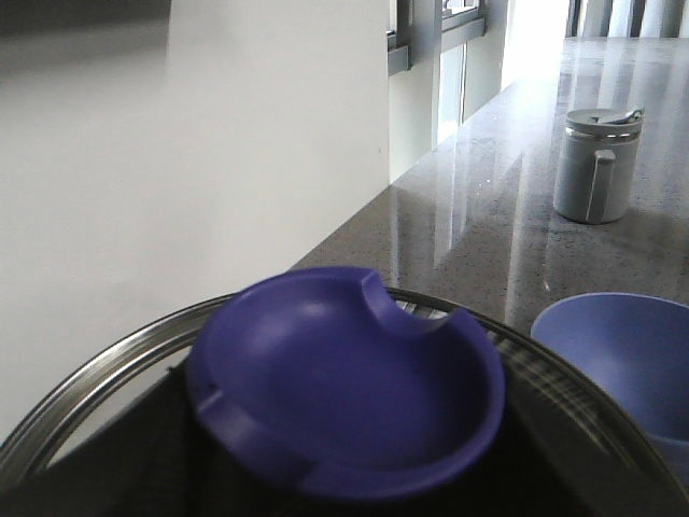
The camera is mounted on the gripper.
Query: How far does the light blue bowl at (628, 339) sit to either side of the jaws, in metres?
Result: Looks like 0.221 metres to the right.
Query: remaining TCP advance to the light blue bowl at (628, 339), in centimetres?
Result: It's 25.7 centimetres.
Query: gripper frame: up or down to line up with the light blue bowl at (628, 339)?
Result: The gripper should go down.
